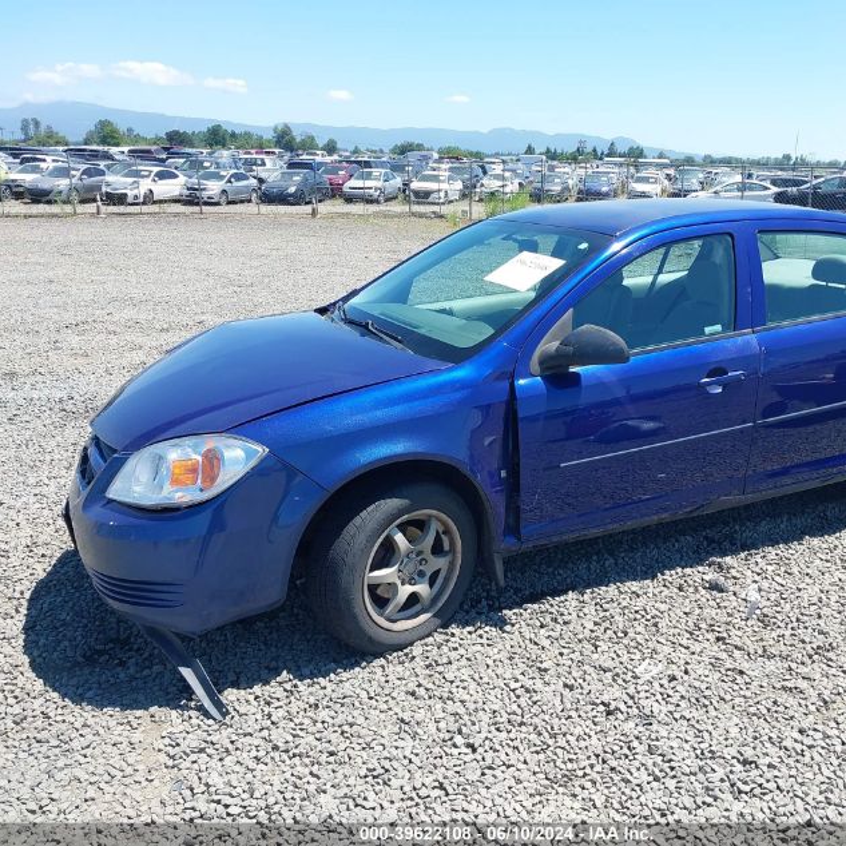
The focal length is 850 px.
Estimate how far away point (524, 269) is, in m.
3.961
